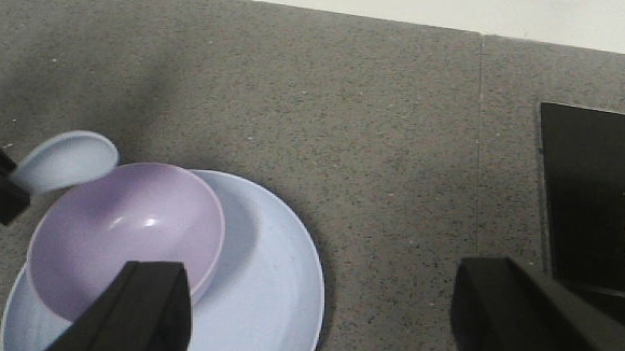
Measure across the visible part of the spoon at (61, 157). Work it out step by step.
Physical size ≈ 3.3 cm
Opposite edges: (56, 136), (68, 186)
Size in pixels = sqrt((68 - 56)^2 + (186 - 136)^2) = 51 px
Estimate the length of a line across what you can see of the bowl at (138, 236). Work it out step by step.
Physical size ≈ 13.2 cm
Opposite edges: (28, 252), (223, 224)
Size in pixels = sqrt((223 - 28)^2 + (252 - 224)^2) = 197 px
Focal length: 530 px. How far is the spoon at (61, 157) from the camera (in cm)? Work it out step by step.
Distance from the camera = focal length * physical size / size in pixels = 530 * 3.3 / 51 = 34.3 cm
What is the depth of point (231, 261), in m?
0.420
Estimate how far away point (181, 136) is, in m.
0.511
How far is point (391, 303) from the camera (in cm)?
41.1
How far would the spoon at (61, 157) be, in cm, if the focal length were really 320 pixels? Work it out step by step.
Distance from the camera = focal length * physical size / size in pixels = 320 * 3.3 / 51 = 20.7 cm
